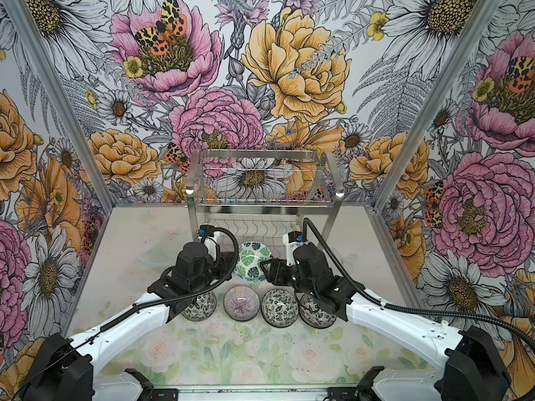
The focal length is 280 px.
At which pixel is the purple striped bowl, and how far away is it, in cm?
(241, 303), 91.3 cm
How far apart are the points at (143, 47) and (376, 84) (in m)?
0.720
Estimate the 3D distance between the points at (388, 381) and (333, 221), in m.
0.395
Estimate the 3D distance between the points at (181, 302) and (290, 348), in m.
0.435
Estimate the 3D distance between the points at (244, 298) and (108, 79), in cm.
80.4
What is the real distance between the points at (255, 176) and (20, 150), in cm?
77.2
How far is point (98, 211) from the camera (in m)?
1.173
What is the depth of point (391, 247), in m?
1.160
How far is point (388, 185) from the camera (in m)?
1.183
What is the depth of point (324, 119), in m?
0.982
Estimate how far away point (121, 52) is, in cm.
80.9
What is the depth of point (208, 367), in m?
0.814
